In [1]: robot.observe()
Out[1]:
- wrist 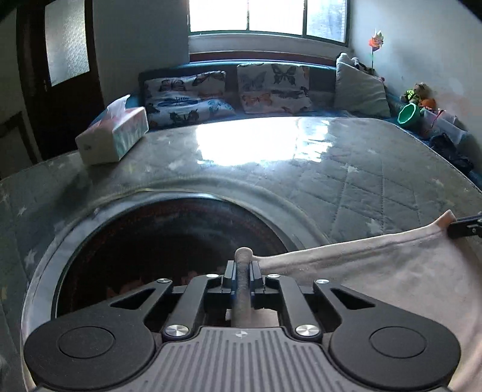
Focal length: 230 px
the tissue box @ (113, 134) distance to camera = 10.7 inches
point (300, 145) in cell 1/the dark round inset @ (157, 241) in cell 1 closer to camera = the dark round inset @ (157, 241) in cell 1
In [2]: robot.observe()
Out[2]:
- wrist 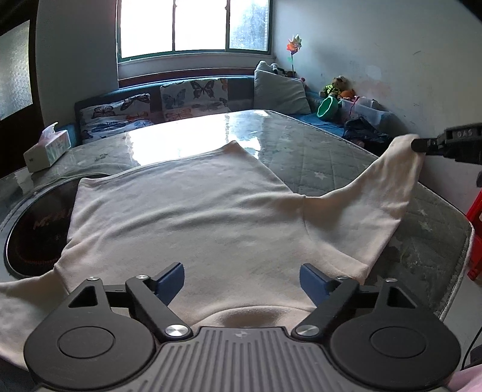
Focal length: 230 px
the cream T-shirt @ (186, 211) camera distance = 9.6 inches
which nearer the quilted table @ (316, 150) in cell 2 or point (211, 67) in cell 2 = the quilted table @ (316, 150) in cell 2
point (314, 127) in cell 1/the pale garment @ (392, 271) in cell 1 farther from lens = point (314, 127) in cell 1
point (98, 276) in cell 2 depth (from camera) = 6.4 inches
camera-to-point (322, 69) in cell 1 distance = 62.4 inches
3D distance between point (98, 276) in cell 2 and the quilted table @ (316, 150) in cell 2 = 16.3 inches
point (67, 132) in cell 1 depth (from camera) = 61.1 inches
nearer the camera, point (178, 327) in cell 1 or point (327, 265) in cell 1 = point (178, 327) in cell 1
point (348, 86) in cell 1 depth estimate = 64.0 inches
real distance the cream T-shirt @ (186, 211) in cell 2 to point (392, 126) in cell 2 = 81.5 inches
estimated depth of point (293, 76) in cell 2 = 92.3 inches
